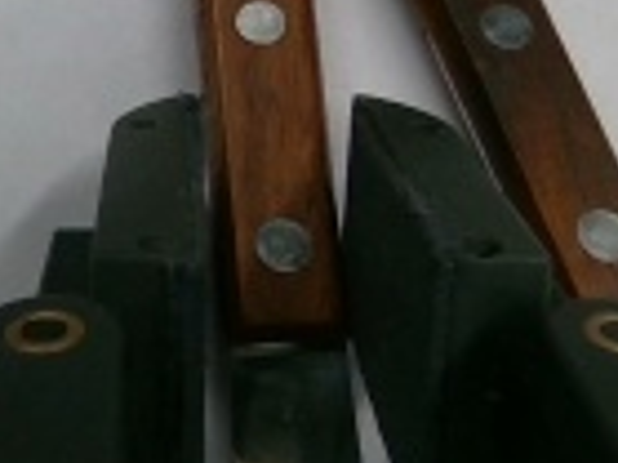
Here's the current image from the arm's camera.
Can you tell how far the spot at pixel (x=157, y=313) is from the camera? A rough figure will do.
7cm

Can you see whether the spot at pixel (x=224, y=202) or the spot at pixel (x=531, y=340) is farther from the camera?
the spot at pixel (x=224, y=202)

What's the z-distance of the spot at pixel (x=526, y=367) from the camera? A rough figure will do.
7cm

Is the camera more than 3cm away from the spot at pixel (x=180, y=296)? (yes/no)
yes

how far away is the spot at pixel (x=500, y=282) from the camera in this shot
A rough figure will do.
7cm

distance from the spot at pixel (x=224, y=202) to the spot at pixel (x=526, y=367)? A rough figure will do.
4cm

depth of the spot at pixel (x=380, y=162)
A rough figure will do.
9cm

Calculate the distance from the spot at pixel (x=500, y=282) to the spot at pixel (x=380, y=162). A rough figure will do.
2cm

